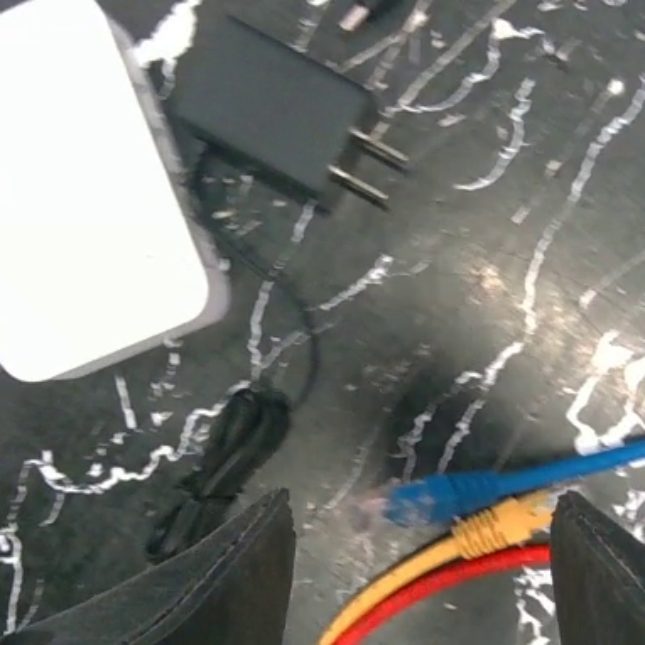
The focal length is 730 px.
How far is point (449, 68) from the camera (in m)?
0.229
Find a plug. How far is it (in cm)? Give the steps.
Position in the image: (262, 102)
Opposite edges: (259, 176), (320, 65)
Apparent span = √((320 − 259)² + (176 − 65)²) = 127 px
Physical span ≈ 3.6 cm
Distance from the camera = focal length × physical span ÷ apparent span = 730 × 3.6 ÷ 127 = 20.7 cm
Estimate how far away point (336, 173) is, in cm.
21.8
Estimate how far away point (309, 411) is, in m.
0.241
